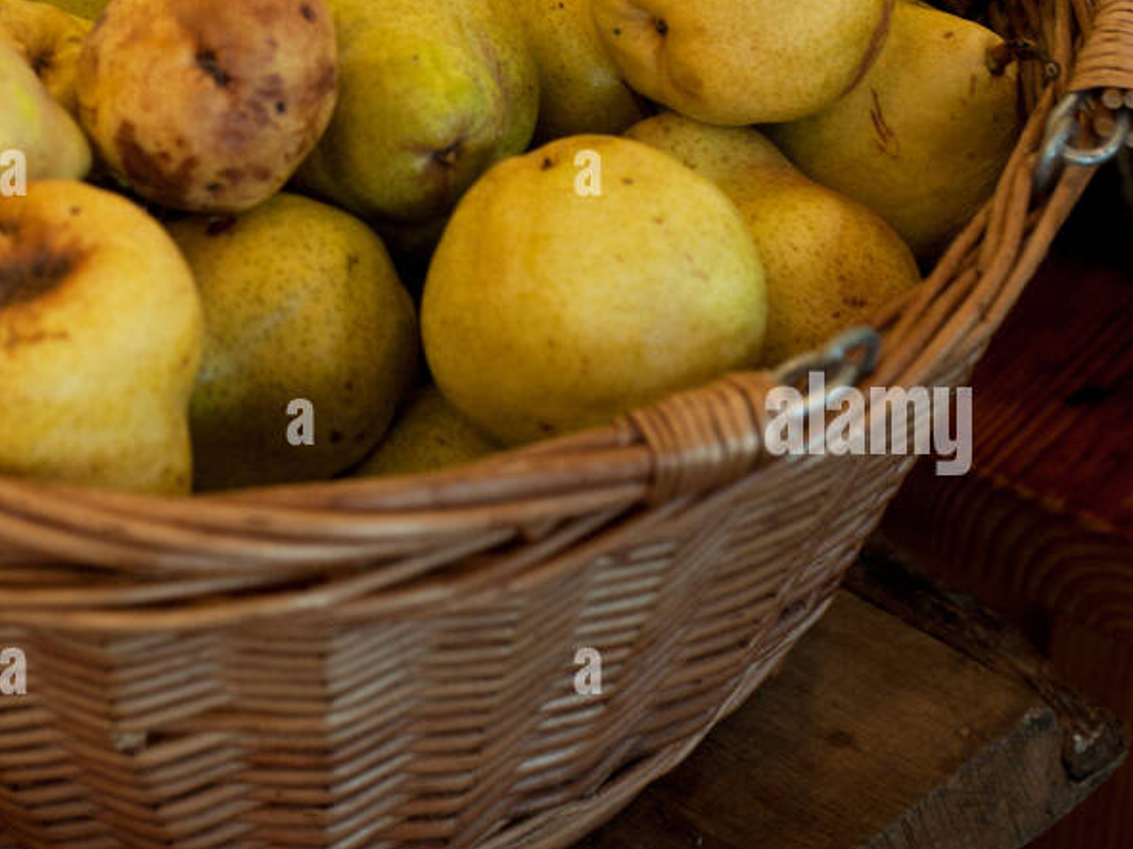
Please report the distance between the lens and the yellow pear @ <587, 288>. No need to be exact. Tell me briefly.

Maybe 846 millimeters.

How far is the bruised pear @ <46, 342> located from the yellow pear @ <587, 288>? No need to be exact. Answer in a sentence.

It's about 126 millimeters.

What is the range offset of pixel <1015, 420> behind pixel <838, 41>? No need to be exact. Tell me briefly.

Approximately 153 millimeters.

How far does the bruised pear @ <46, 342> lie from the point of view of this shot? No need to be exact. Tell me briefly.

Around 816 millimeters.

